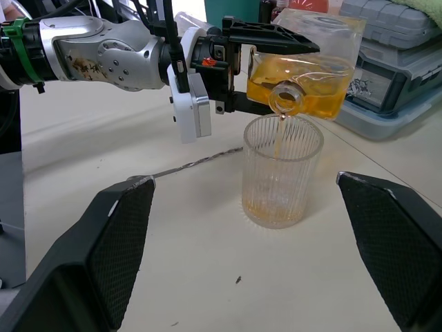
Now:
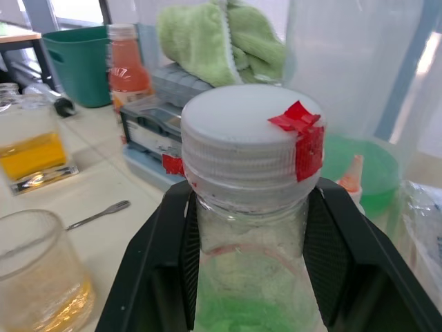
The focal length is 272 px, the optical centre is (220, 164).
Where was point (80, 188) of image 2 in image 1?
hidden
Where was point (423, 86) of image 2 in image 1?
out of view
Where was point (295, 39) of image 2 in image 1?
out of view
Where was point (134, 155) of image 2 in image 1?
hidden
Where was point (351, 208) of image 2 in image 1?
on the gripper
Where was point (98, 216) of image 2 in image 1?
hidden
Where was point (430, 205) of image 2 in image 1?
out of view
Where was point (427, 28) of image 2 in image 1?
out of view
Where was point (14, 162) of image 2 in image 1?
hidden
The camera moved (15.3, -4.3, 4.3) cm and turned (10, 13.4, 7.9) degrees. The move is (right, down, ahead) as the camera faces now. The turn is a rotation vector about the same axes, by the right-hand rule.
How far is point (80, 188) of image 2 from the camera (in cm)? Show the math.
Same point in image 1: hidden, so can't triangulate
Depth ≈ 39.6 cm
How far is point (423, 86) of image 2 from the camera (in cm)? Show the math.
Same point in image 1: out of view, so can't triangulate
Depth ≈ 21.5 cm
